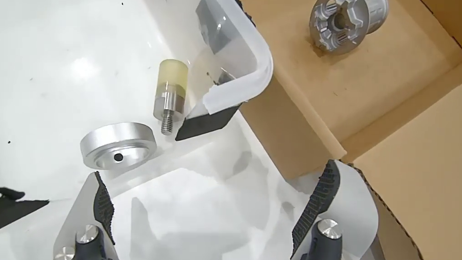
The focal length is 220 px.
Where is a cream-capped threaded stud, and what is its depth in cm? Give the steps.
Location: (170, 88)
Endpoints: (167, 135), (173, 59)
Span in the image = sqrt((173 - 167)^2 + (135 - 59)^2) = 76 px
True span ≈ 6.3 cm
Depth = focal length * true span / span in the image = 220 * 6.3 / 76 = 18.2 cm
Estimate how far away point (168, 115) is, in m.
0.174
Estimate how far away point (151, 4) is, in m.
0.218
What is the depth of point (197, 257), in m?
0.167
